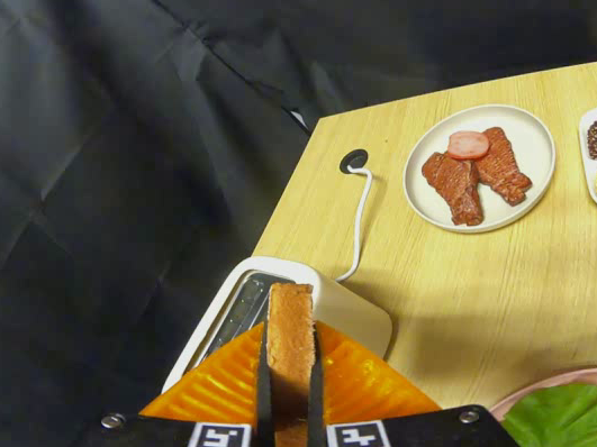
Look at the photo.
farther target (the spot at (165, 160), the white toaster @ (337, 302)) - the spot at (165, 160)
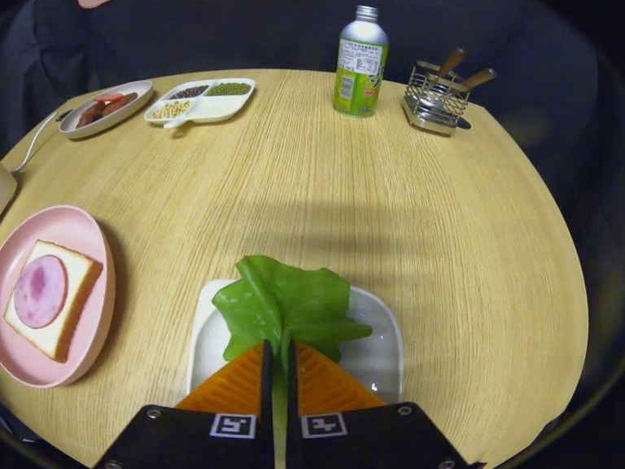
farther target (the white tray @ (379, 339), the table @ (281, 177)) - the table
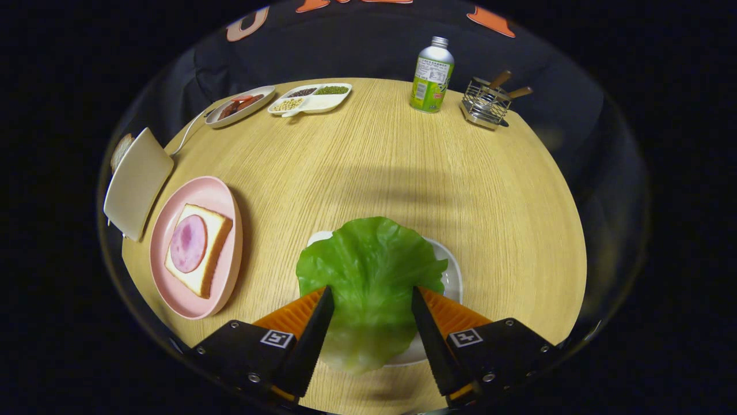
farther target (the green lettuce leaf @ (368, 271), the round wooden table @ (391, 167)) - the round wooden table
